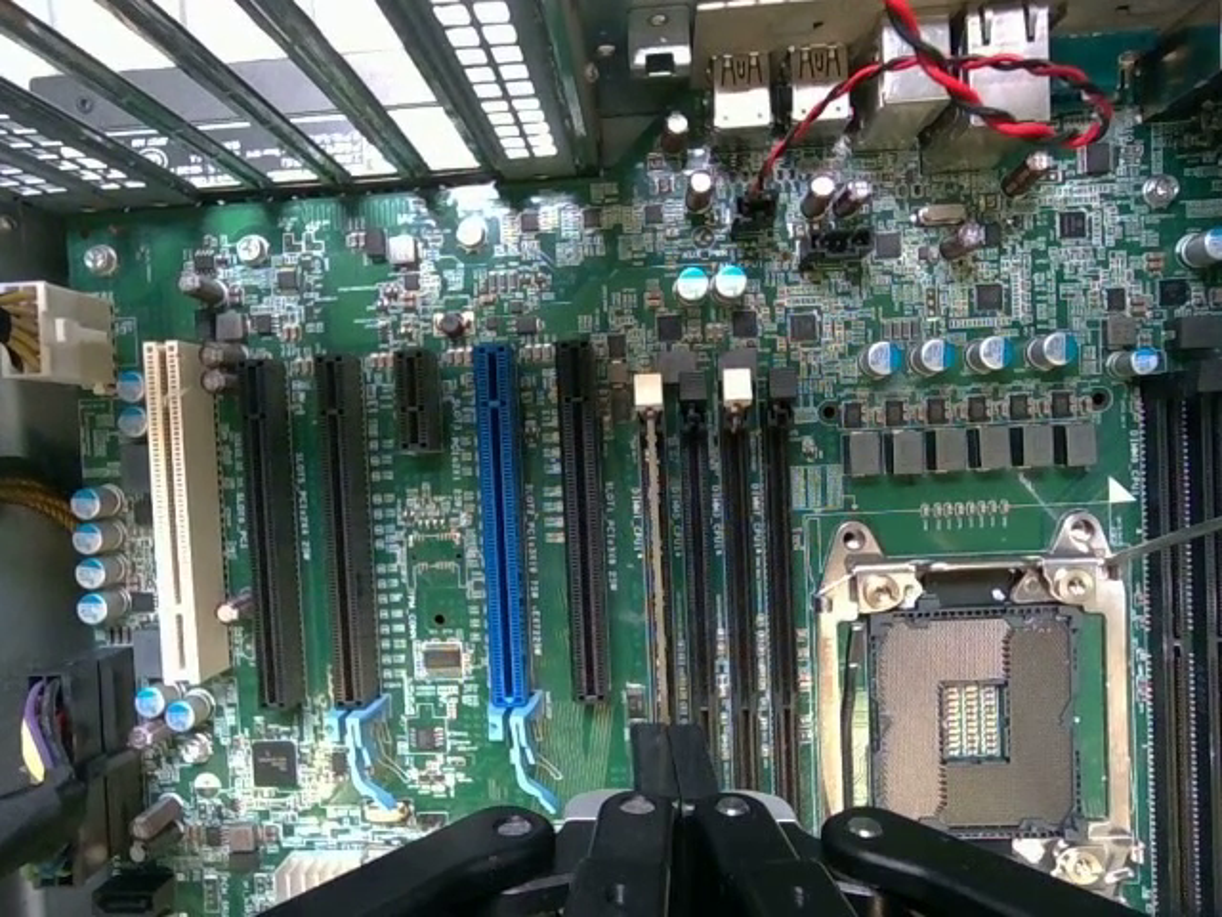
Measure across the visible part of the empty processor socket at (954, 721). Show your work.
Real span ≈ 4.8 cm
Edge pixels: (878, 723), (1073, 720)
Apparent span = √((1073 - 878)² + (723 - 720)²) = 195 px
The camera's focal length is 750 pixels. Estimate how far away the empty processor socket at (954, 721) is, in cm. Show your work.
Distance = focal length · real span / apparent span = 750 · 4.8 / 195 = 18.5 cm
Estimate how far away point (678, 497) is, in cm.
18.9
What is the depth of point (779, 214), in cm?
18.7
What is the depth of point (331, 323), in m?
0.194
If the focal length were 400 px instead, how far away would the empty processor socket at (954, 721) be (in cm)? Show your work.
Distance = focal length · real span / apparent span = 400 · 4.8 / 195 = 9.8 cm
